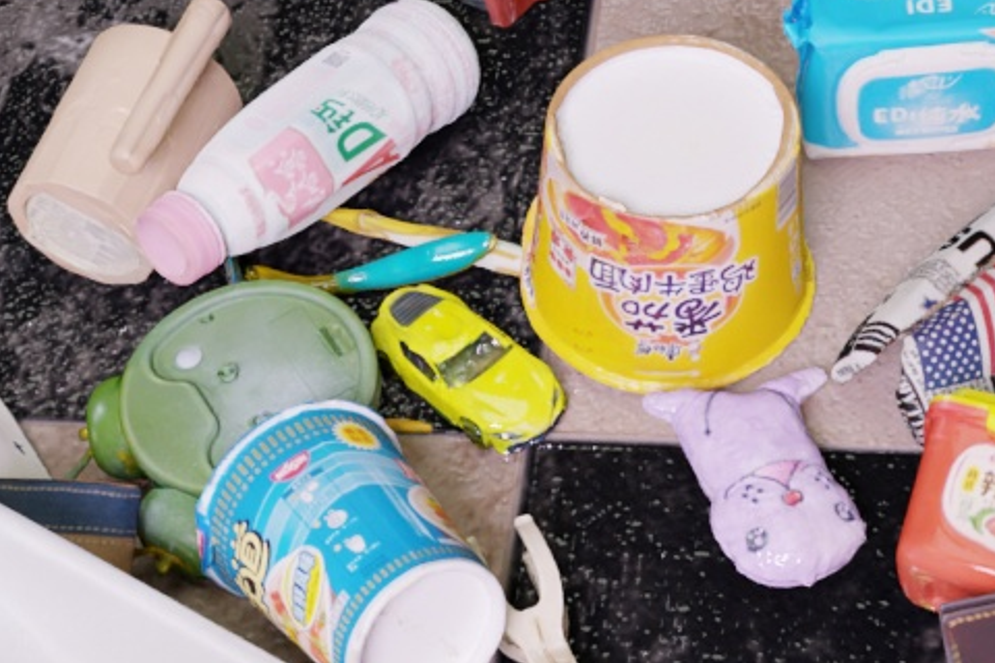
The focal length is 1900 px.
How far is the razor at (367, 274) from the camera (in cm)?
91.4
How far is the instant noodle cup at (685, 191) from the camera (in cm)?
85.2
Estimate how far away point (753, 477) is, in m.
0.785
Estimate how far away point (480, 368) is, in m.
0.854
